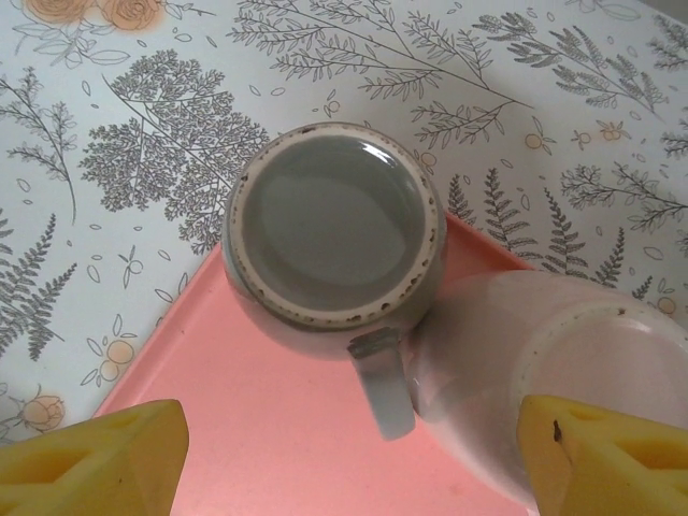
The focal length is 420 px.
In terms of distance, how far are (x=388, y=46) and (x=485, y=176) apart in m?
0.087

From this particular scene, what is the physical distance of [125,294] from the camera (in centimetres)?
20.5

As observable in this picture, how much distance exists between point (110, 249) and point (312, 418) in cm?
12.9

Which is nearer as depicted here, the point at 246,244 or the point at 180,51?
the point at 246,244

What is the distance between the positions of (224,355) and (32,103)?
0.546 feet

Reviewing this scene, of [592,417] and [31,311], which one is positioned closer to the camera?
[592,417]

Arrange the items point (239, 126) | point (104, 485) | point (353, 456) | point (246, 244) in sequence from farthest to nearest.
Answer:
point (239, 126) → point (353, 456) → point (246, 244) → point (104, 485)

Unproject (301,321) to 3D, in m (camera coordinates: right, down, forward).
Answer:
(-0.011, 0.015, 0.101)

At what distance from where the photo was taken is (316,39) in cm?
22.4

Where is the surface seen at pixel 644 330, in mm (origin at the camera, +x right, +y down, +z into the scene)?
(72, 18, 101)

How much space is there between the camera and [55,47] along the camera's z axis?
0.726 feet

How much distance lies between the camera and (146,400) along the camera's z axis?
0.195m

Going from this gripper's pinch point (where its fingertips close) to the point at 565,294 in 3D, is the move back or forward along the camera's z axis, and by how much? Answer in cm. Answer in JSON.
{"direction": "forward", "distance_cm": 1.9}

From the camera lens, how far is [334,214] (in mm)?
106

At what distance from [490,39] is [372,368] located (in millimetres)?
197

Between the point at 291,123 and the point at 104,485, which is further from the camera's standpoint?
the point at 291,123

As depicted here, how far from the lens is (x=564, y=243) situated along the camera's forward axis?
0.212 m

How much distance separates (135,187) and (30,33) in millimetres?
105

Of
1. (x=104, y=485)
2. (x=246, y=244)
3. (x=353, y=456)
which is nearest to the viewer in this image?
(x=104, y=485)

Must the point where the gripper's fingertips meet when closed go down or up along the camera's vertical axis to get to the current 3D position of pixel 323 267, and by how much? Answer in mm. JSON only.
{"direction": "up", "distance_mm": 33}

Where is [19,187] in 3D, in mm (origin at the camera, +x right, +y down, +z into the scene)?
(-167, -36, 211)

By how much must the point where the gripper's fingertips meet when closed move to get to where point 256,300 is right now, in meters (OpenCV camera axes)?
(-0.023, -0.025, 0.010)

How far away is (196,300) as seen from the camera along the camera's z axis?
199mm

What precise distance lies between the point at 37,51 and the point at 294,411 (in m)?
0.231

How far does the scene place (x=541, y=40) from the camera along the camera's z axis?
22.6 centimetres

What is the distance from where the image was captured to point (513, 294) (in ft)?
0.411

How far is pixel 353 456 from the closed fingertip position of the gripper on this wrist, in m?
0.115
